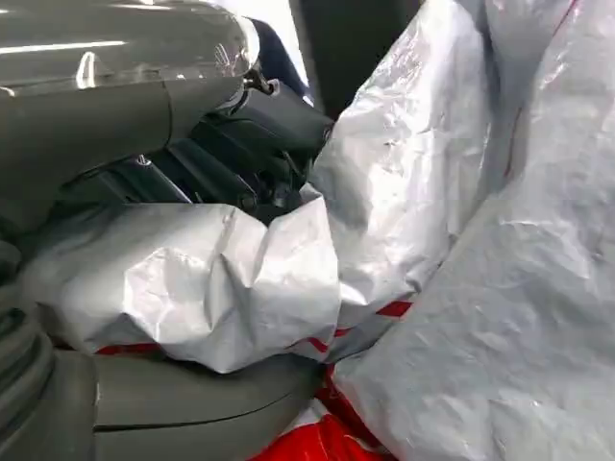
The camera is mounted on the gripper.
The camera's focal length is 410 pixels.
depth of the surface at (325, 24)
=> roughly 7.9 inches
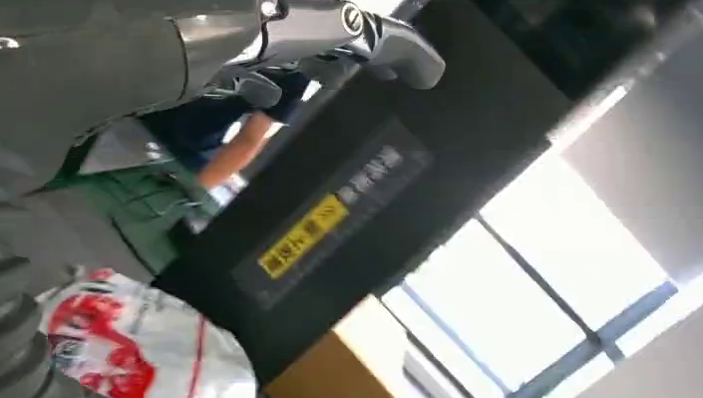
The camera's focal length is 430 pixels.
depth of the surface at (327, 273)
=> roughly 15.4 inches
